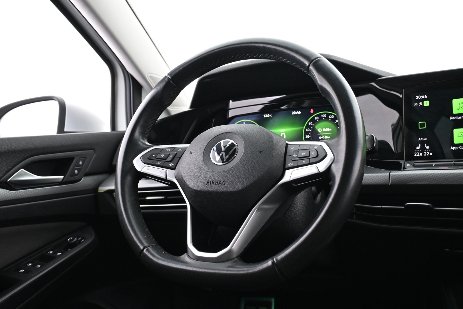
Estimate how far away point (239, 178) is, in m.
0.58
